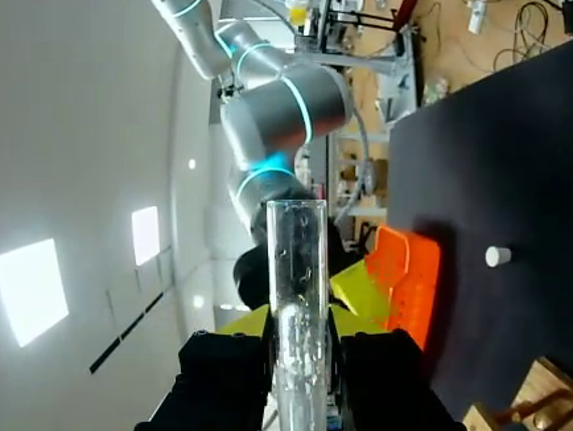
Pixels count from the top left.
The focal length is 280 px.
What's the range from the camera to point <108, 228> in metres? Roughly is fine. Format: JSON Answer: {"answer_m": 2.2}
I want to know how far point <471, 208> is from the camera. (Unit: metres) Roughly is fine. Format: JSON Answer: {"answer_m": 0.3}
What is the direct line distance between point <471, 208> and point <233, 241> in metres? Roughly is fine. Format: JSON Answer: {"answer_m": 5.2}
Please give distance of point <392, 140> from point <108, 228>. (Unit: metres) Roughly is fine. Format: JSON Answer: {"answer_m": 2.5}
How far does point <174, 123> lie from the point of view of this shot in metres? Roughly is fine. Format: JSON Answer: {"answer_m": 3.5}
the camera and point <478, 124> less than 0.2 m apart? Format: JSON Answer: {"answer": false}
